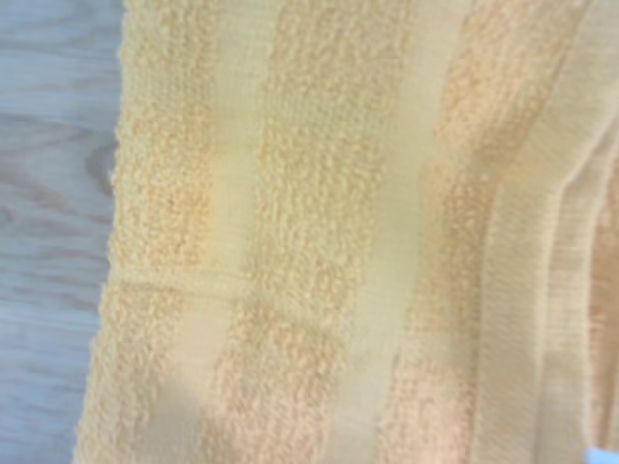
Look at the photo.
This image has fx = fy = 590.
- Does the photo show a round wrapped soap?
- Nope
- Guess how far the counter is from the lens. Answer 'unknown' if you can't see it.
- 17.1 cm
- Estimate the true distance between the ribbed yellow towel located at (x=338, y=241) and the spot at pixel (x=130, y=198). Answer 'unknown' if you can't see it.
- 5.8 cm
